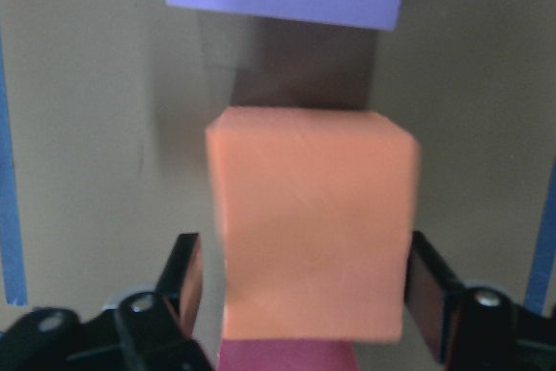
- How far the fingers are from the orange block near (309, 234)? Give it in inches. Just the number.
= 1.1
